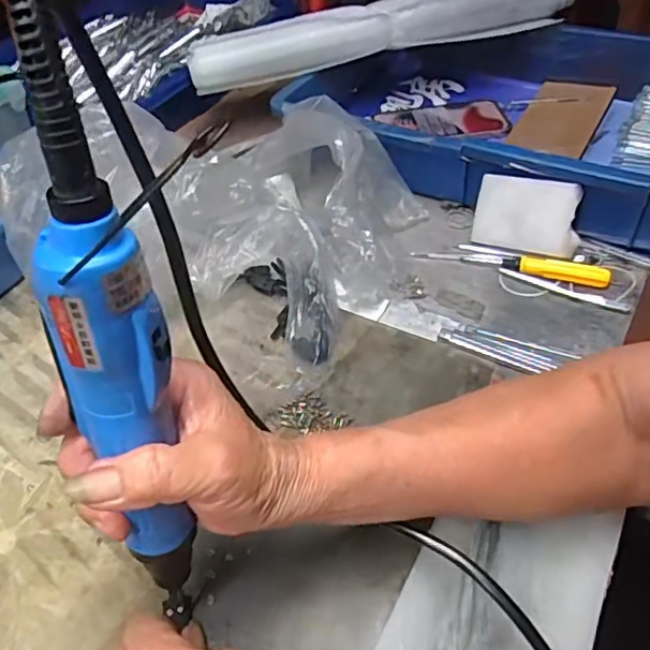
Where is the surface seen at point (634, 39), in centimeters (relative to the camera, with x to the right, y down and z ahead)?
(31.2, -29.1, 60.8)

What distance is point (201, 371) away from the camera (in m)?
0.26

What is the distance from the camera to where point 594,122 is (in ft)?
2.08

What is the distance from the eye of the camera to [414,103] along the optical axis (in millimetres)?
715

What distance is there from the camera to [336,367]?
45.8 centimetres

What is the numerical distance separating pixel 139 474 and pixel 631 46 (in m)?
0.65

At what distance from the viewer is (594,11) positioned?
138.6 cm

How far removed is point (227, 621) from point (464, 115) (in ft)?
1.81

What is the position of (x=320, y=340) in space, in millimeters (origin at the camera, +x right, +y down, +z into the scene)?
(-4, 11, 457)

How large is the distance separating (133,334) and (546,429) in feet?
0.66

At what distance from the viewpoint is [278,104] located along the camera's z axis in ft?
1.94

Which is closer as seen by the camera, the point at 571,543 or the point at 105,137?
the point at 571,543

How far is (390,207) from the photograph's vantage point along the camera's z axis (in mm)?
567

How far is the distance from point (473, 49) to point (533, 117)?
0.10 m

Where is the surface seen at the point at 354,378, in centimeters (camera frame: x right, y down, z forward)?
(2.1, 3.8, 44.9)

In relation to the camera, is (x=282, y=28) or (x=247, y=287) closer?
(x=247, y=287)

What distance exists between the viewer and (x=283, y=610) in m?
0.34

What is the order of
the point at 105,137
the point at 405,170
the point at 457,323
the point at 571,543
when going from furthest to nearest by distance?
1. the point at 405,170
2. the point at 457,323
3. the point at 105,137
4. the point at 571,543

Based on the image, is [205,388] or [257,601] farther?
[257,601]

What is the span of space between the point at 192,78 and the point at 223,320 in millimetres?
287

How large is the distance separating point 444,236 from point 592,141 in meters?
0.21

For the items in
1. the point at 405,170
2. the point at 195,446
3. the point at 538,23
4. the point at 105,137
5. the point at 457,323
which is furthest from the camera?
the point at 538,23

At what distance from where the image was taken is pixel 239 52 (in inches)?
23.59
